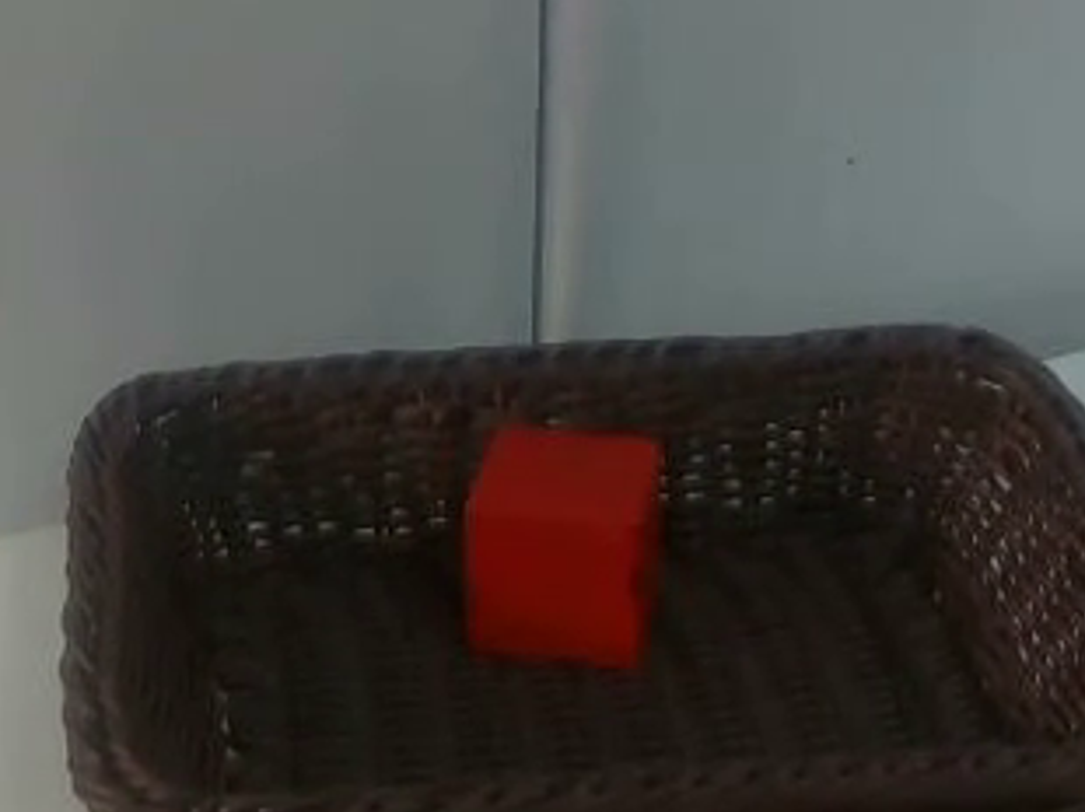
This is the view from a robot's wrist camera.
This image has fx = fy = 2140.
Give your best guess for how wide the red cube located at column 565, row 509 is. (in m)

0.053 m

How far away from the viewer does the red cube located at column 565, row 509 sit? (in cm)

59.0 cm

